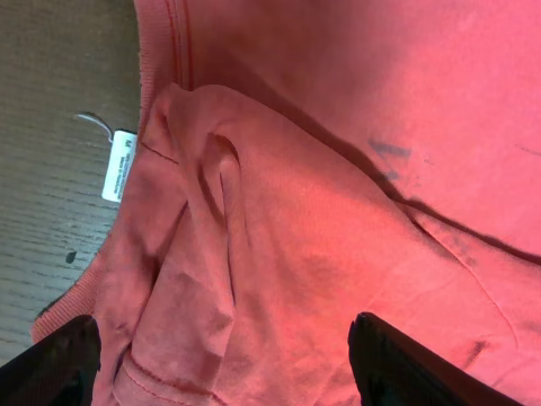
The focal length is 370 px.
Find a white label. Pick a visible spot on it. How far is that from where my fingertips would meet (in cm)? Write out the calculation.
Where the fingertips would meet: pixel (222, 333), depth ≈ 9.5 cm
White label: pixel (124, 139), depth ≈ 16.4 cm
Ahead = object depth − fingertip depth = 16.4 − 9.5 = 6.9 cm
Right of the fingertips ≈ -4.5 cm
Down from the fingertips ≈ -6.3 cm
Straight-line distance = √(ahead² + right² + down²) = √(6.9² + (-4.5)² + (-6.3)²) = 10.4 cm
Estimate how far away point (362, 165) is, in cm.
17.7
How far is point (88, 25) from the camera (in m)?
0.153
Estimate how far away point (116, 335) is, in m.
0.173
